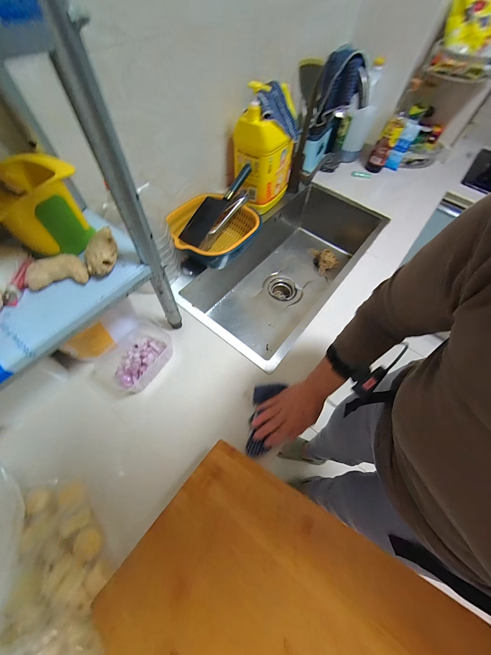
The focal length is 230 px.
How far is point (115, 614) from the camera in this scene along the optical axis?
0.848 feet

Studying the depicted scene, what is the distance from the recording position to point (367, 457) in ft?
1.959

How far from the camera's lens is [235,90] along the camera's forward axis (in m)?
0.630

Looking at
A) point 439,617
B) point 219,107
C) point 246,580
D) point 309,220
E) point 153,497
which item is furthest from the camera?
point 309,220

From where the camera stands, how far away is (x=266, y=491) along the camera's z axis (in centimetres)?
31.5

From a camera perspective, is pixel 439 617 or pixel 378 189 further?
pixel 378 189

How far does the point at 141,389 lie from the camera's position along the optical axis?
49.9cm

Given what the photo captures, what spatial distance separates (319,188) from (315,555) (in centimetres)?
109.4

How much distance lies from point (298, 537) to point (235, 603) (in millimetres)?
89

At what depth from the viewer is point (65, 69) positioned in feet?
0.634

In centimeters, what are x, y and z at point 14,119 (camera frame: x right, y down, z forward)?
(-31.8, -28.6, 32.1)

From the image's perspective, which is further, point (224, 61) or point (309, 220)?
point (309, 220)

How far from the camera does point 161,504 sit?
42.4cm

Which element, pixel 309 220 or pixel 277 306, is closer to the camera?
pixel 277 306

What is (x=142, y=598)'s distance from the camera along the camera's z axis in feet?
0.865

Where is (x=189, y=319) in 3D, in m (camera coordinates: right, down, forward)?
(-0.145, -0.019, 0.599)

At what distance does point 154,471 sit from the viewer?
17.68 inches

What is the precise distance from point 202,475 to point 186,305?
1.304 ft

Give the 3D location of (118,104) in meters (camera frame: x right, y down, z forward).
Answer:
(-0.250, -0.437, 0.458)

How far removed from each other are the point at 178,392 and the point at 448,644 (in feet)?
1.494

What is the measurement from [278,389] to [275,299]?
45.4cm

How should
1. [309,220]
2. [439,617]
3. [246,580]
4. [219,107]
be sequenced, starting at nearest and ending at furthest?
[439,617] → [246,580] → [219,107] → [309,220]

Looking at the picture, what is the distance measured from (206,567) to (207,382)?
0.298 meters
